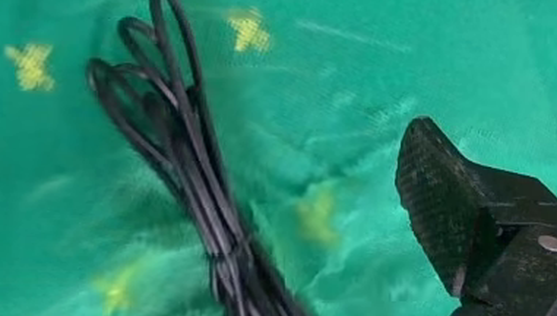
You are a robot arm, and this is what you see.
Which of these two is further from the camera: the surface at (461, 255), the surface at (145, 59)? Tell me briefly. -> the surface at (145, 59)
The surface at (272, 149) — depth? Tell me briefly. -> About 20.1 cm from the camera.
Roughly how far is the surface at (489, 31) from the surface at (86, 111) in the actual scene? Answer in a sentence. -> It comes to 13.8 cm.
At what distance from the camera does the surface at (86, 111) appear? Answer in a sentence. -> I'd estimate 18.3 cm.
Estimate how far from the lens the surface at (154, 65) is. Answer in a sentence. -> It's about 18.9 cm away.
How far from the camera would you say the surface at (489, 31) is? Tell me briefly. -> Estimated at 23.1 cm.
